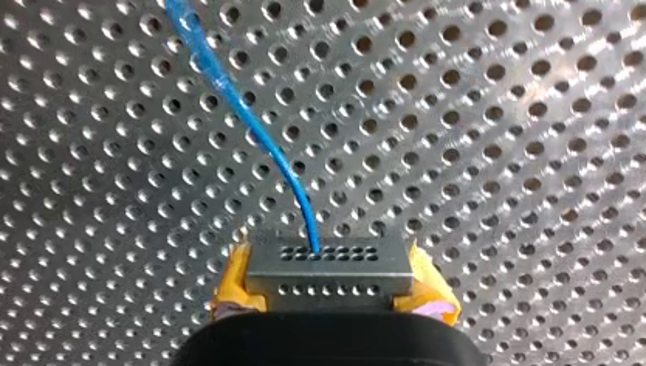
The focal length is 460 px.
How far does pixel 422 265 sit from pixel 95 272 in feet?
0.791

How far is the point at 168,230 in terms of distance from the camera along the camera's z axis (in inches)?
10.85

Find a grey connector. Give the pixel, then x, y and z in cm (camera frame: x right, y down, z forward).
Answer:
(330, 265), at (0.2, 2.2, 12.5)

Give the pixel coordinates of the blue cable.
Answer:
[248, 117]

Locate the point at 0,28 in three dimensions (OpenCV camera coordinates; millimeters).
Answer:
(-161, -77, 235)

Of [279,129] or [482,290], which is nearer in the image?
[279,129]

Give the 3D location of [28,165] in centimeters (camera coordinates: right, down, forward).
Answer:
(-16.7, -1.0, 26.6)

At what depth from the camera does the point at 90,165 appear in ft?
0.860

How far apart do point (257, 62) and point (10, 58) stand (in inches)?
5.08

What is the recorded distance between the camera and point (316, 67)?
228 mm

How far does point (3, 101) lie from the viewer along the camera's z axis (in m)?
0.252

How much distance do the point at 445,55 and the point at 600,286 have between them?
0.160 meters

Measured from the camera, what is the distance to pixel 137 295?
11.84 inches

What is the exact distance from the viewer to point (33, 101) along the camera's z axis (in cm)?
25.0

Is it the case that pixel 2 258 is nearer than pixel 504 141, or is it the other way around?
pixel 504 141

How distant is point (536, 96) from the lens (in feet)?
0.733

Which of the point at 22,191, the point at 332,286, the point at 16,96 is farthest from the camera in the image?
the point at 22,191

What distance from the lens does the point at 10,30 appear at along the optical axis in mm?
235

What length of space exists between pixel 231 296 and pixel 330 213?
0.142 meters
